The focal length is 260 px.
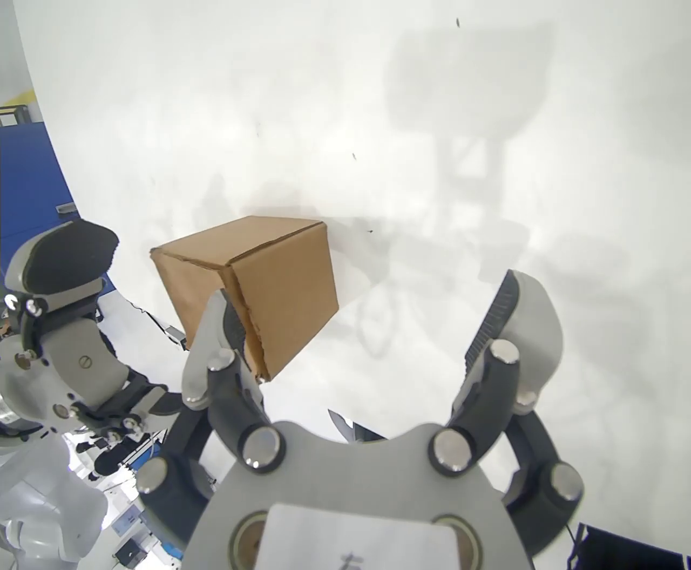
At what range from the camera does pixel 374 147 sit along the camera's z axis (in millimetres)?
144

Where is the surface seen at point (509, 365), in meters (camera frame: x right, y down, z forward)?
(0.041, 0.025, 0.067)

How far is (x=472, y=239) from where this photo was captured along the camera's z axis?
0.467 ft

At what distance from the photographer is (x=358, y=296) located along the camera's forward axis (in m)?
0.198

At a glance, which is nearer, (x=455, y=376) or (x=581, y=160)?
(x=581, y=160)

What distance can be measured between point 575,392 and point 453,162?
157mm

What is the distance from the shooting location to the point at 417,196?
0.477 ft

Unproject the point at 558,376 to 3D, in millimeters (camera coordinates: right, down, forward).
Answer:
(124, 63, 153)

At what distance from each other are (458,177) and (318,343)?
0.186 metres

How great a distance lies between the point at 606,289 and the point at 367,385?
19.0 centimetres

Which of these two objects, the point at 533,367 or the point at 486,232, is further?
the point at 486,232

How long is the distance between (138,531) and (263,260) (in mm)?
6152

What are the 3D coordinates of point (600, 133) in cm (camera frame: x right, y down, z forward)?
(10.0, -5.7, 10.1)

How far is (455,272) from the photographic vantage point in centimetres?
15.5

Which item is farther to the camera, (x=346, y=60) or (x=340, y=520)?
(x=346, y=60)

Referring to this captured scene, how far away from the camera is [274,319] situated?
148mm

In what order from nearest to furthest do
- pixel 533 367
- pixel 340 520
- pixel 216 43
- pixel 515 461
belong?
pixel 340 520 < pixel 533 367 < pixel 216 43 < pixel 515 461

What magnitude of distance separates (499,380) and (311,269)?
129mm

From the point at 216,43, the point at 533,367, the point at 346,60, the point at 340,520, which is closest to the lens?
the point at 340,520

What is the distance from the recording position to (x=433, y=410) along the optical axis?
0.711 feet

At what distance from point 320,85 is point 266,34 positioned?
0.047 m

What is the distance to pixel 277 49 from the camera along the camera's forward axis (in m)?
0.144

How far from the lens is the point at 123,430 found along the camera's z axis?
0.160 meters
